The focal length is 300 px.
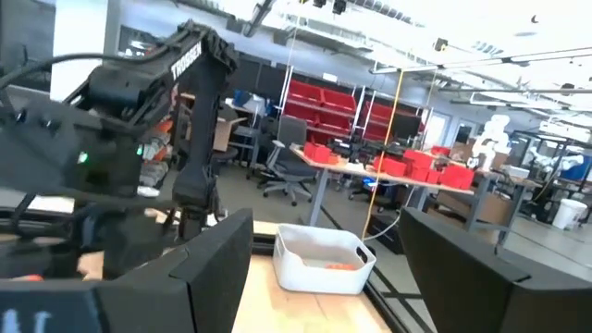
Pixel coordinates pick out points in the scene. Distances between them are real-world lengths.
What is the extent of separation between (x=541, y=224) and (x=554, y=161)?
110.4 cm

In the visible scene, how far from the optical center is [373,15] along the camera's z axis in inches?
167.84

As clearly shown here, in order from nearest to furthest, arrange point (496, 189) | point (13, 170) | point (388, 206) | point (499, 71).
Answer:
point (13, 170)
point (496, 189)
point (388, 206)
point (499, 71)

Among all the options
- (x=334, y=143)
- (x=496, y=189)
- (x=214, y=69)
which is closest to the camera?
(x=214, y=69)

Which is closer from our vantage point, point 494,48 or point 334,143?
point 334,143

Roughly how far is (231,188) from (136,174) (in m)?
3.435

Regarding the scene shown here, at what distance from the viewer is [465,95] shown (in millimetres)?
5026

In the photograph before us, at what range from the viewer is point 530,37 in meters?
3.900

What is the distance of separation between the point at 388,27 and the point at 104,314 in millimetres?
5042

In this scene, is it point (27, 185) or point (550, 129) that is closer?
point (27, 185)

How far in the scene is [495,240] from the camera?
11.214 ft

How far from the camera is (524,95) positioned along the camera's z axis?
475.2 cm

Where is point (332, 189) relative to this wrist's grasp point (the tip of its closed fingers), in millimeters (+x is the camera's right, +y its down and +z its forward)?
(526, 307, 4463)

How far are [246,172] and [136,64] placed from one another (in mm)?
4248

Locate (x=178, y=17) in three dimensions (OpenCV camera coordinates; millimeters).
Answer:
(-1881, -2394, 4701)

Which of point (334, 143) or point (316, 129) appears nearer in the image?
point (334, 143)

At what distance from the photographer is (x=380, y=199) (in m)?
4.142

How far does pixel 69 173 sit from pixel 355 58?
5246mm

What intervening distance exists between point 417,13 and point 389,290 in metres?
3.626

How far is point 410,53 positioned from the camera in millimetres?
4894

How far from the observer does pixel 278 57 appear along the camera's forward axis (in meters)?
4.908

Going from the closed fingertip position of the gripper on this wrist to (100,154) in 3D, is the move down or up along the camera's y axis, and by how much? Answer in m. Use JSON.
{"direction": "up", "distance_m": 0.030}

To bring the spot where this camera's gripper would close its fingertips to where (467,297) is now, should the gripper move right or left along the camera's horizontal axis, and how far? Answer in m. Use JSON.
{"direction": "right", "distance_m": 0.030}

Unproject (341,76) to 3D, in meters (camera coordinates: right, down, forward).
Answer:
(0.746, -1.540, 5.019)

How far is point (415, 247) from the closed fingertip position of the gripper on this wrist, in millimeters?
32

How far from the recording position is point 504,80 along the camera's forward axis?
4.764 metres

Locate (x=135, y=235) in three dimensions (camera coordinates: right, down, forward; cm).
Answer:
(-16.1, 6.7, 29.5)
